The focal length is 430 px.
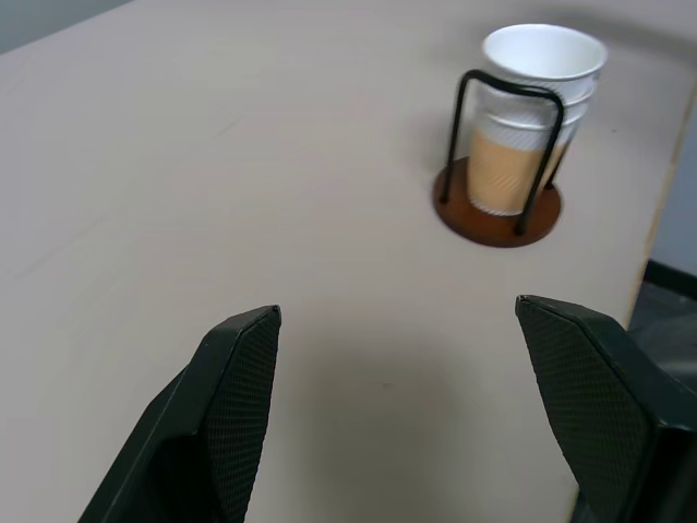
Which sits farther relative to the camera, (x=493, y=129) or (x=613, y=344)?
(x=493, y=129)

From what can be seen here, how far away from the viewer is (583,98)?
0.249 meters

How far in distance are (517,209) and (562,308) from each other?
244 millimetres

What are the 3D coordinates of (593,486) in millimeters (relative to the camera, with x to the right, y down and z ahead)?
(42, 38, 72)

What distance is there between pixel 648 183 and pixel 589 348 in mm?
348

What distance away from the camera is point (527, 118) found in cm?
25.2

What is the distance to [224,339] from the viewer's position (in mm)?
77

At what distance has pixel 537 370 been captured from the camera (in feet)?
0.315

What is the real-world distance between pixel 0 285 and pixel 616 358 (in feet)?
1.266

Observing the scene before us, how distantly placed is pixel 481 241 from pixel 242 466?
10.49 inches

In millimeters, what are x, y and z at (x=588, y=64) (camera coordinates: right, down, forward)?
(142, -117, 253)

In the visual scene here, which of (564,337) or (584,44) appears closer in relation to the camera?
(564,337)

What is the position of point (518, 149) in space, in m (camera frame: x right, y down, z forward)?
(0.107, -0.070, 0.269)

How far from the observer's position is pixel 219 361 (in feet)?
0.234

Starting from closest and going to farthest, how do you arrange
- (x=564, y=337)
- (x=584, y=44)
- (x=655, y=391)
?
(x=655, y=391), (x=564, y=337), (x=584, y=44)

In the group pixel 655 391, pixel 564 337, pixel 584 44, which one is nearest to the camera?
pixel 655 391

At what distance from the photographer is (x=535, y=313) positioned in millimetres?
95

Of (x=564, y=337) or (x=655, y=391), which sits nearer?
(x=655, y=391)

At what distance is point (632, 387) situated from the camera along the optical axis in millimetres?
63

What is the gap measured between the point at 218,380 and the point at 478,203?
288mm

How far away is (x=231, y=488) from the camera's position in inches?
2.70

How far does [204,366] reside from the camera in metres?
0.070

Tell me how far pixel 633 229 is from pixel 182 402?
0.350 metres
